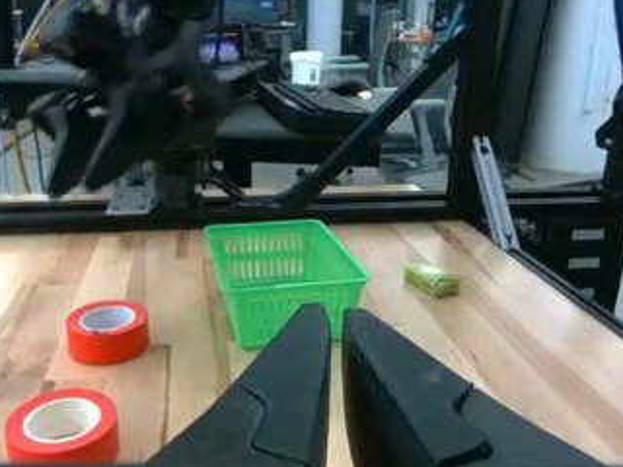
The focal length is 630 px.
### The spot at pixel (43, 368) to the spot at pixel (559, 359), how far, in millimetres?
391 millimetres

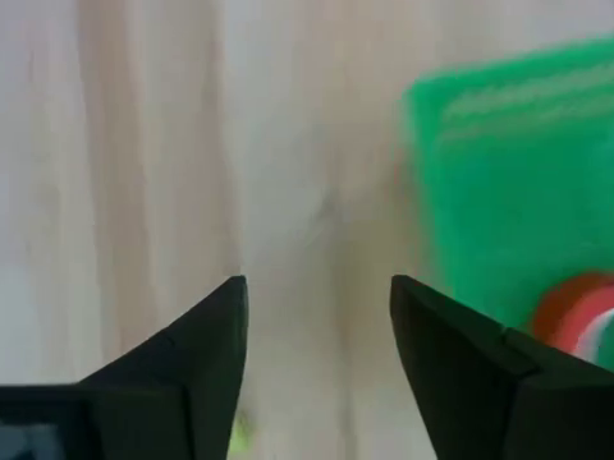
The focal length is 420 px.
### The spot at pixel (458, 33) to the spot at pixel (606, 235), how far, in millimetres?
105 millimetres

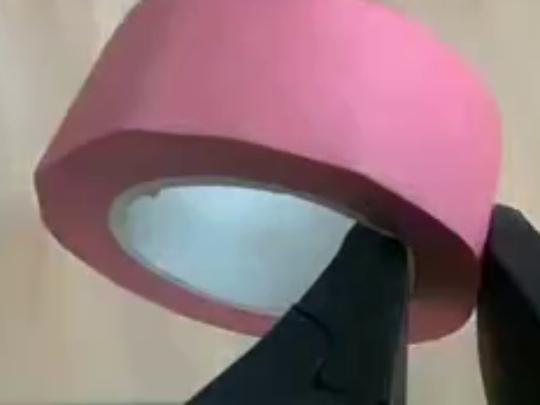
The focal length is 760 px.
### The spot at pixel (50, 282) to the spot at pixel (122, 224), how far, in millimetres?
208 millimetres

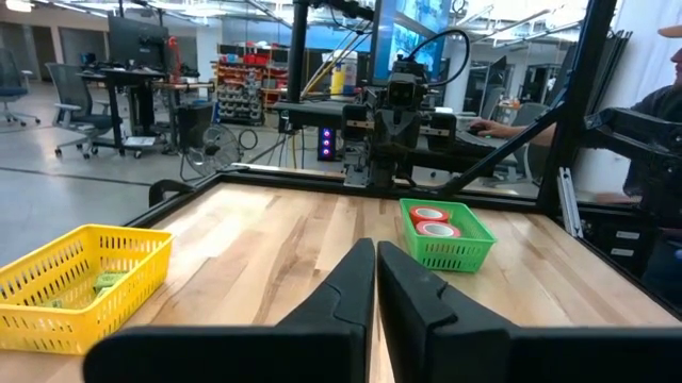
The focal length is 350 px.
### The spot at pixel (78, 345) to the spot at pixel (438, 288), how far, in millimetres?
360 millimetres

